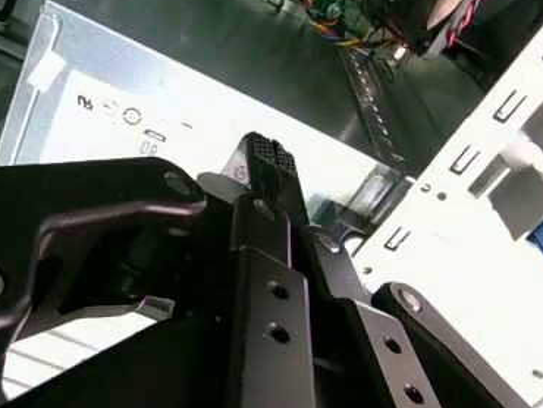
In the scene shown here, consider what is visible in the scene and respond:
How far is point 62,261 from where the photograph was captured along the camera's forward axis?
0.09m

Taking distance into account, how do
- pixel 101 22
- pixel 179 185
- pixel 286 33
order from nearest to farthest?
pixel 179 185, pixel 101 22, pixel 286 33

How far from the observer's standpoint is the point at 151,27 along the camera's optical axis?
0.21 m

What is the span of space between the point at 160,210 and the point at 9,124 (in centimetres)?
12.9

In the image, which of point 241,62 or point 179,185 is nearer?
point 179,185

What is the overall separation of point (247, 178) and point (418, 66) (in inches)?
6.62

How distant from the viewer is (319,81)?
0.26 m

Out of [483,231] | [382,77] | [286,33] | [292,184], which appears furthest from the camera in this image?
[483,231]

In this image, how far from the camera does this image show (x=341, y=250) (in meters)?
0.13

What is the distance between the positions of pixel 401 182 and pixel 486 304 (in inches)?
11.63

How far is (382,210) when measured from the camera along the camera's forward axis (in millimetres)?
219

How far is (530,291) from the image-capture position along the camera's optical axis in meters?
0.47

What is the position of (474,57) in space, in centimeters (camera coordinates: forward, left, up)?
(19.6, -6.6, 4.8)

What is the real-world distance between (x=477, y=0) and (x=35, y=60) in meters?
0.14

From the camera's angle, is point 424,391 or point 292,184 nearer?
point 424,391

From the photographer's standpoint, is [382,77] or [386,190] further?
[382,77]

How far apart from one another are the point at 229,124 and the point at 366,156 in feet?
0.17

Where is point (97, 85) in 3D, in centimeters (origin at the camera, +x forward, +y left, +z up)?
(19.8, 6.0, 4.1)

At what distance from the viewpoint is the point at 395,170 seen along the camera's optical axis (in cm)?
21.9

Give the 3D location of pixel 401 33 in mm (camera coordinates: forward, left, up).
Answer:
(226, -49, 65)

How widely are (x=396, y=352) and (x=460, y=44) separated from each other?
0.13 meters

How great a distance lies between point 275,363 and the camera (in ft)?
0.26

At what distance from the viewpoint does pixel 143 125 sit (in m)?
0.21
